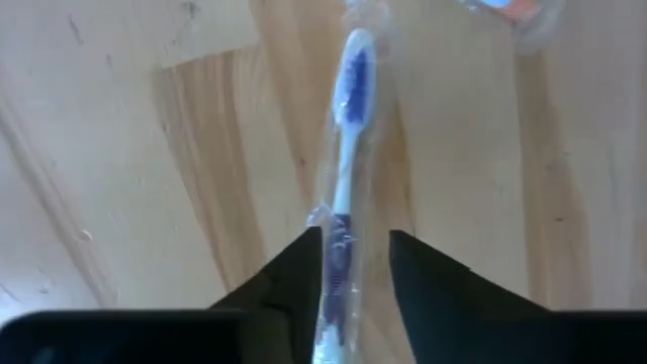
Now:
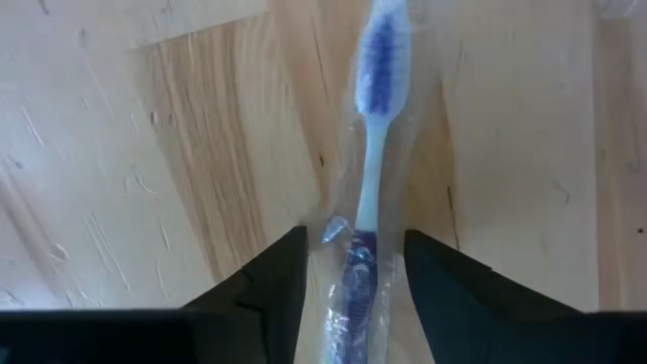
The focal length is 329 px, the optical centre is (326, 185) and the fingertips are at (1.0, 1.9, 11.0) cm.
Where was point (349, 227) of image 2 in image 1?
[330, 213]
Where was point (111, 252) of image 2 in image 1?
[129, 236]
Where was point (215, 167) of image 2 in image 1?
[216, 167]
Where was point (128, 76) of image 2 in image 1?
[145, 93]
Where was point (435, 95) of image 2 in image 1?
[395, 111]
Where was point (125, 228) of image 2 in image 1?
[141, 216]
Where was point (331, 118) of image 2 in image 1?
[310, 129]
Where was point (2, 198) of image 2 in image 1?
[38, 191]
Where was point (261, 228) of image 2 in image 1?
[253, 217]
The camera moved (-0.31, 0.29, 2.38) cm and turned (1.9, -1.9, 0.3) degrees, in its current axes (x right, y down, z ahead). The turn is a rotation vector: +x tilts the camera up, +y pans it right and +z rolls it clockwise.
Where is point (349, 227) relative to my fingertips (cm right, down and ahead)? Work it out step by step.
Match in image 1: (330, 213)
Lens distortion: small
Without the rotation = (330, 213) rotated by (-1.9, 1.9, -0.3) degrees = (341, 224)
Parallax in x = 341 − 349 = -8 px, too small to triangulate
Depth ≈ 10.6 cm
Right of the camera = (x − centre x) × depth / focal length = (349 − 326) × 10.6 / 329 = 0.7 cm
Down from the camera = (y − centre y) × depth / focal length = (227 − 185) × 10.6 / 329 = 1.4 cm
Offset = (right, down, depth) − fingertips = (0.7, 1.4, 10.6) − (1.0, 1.9, 11.0) = (-0.3, -0.5, -0.4) cm
Between the fingers? yes
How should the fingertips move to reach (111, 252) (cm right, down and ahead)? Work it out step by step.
Match in image 1: (129, 236)
Lens distortion: small
Without the rotation = (129, 236) rotated by (-1.9, 1.9, -0.3) degrees = (143, 247)
Parallax in x = 143 − 111 = 32 px
Pixels from centre = 143 − 326 = -183 px
Depth = (focal length × move right − pixels from centre × move ahead) / parallax = (329 × (-0.31) − (-183) × 2.38) / 32 = (-101.99 − (-435.54)) / 32 = 333.55 / 32 = 10.4 cm
Right of the camera = (x − centre x) × depth / focal length = (111 − 326) × 10.4 / 329 = -6.8 cm
Down from the camera = (y − centre y) × depth / focal length = (252 − 185) × 10.4 / 329 = 2.1 cm
Offset = (right, down, depth) − fingertips = (-6.8, 2.1, 10.4) − (1.0, 1.9, 11.0) = (-7.8, 0.2, -0.6) cm
Between the fingers? no
